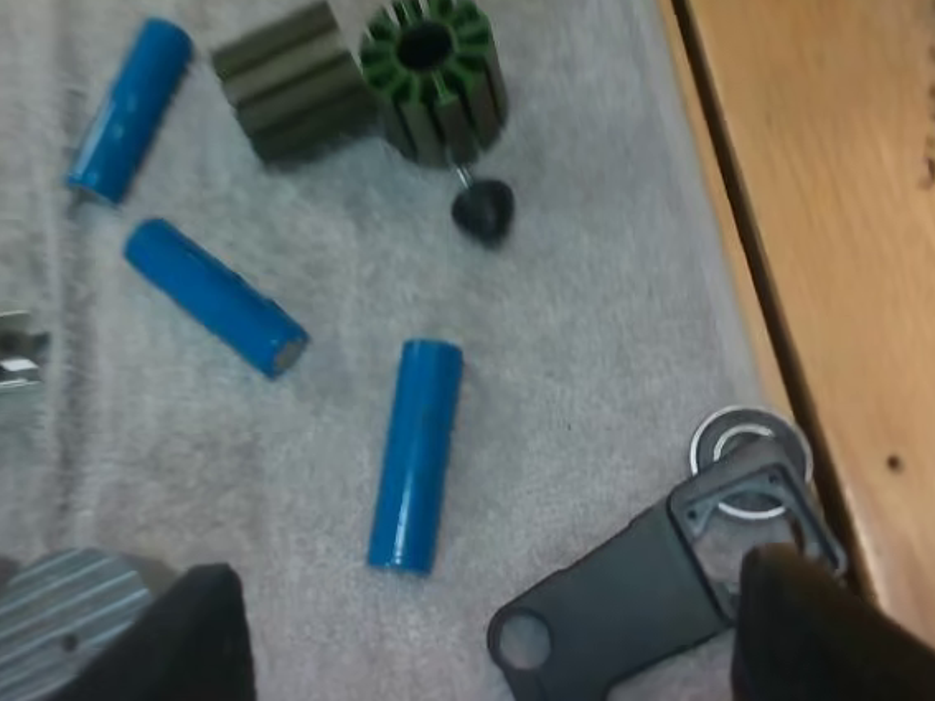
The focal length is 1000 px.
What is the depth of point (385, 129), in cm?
31.9
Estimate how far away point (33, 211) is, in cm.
34.5
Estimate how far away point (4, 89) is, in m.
0.365
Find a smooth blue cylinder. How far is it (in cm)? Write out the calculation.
Pixel: (116, 144)
Endpoints: (90, 195), (175, 25)
Apparent span = √((175 − 90)² + (195 − 25)²) = 190 px
Physical span ≈ 6.6 cm
Distance = focal length × physical span ÷ apparent span = 1000 × 6.6 ÷ 190 = 34.7 cm
